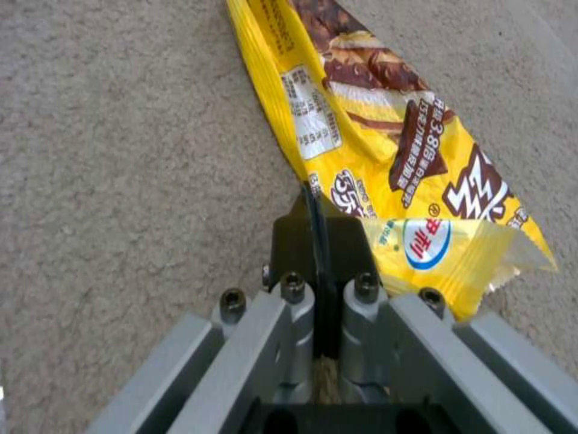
Looking at pixel 518,374 and pixel 432,241, the camera sits closer to pixel 518,374.
Judging by eye, the yellow wrapper at 386,151 is 156 millimetres from the camera.
Going straight from pixel 352,28 to the yellow wrapper at 386,151 covers 60 millimetres.
The camera's distance to pixel 341,267 is greater than its distance to pixel 534,388 by 42 millimetres.
Looking through the camera, pixel 352,28 is about 170 millimetres away.
Pixel 275,351 lies at roughly 79 millimetres from the camera.
The photo places pixel 450,127 at a depth of 160 millimetres.
